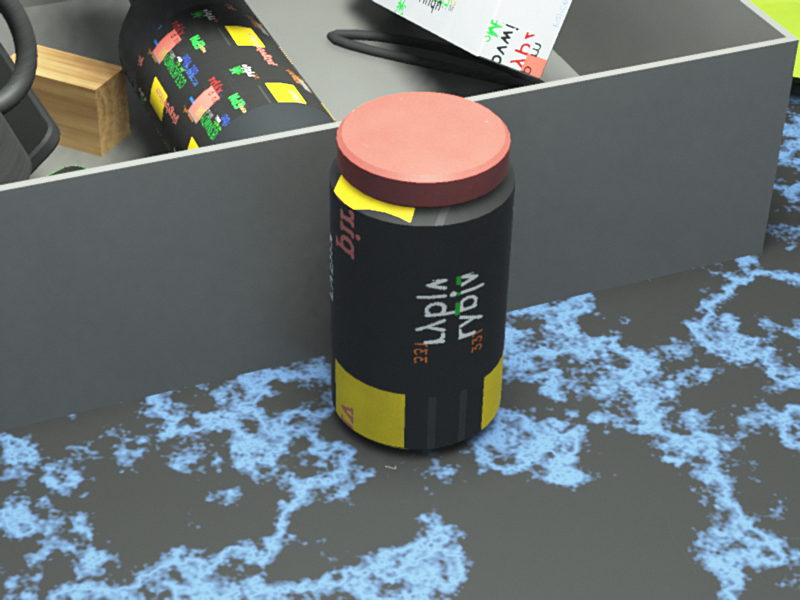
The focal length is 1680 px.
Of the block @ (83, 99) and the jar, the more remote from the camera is the block.
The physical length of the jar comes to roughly 15.1 centimeters.
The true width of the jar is 7.3 centimeters.
